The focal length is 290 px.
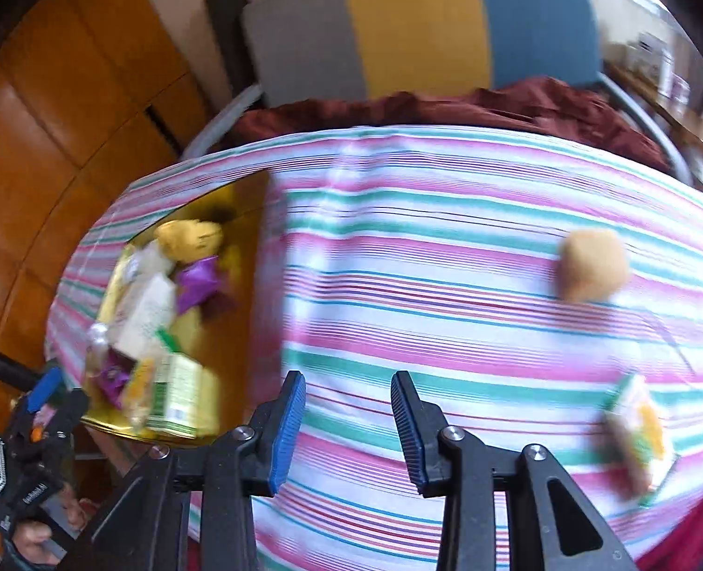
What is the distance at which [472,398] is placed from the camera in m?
0.18

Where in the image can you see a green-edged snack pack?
(638, 434)

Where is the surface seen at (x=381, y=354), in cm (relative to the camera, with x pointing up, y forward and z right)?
(-5.2, 20.9, 2.3)

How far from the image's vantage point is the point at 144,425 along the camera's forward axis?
210 millimetres

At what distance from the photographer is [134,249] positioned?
0.34 meters

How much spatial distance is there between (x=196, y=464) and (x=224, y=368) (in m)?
0.19

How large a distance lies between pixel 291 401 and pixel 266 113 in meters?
0.61

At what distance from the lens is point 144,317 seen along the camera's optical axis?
9.91 inches

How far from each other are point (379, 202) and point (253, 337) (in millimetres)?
189

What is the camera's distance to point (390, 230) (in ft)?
0.88

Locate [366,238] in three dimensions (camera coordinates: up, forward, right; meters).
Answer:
(0.045, 0.270, 0.014)

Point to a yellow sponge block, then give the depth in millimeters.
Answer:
[592, 266], 168 millimeters

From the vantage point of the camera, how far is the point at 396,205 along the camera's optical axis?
11.13 inches

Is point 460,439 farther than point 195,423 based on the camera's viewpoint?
No

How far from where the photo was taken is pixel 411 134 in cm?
34.8

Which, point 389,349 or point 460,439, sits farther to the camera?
point 389,349

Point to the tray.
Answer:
(251, 255)

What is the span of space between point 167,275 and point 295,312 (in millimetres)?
205

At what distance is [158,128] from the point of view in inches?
35.09
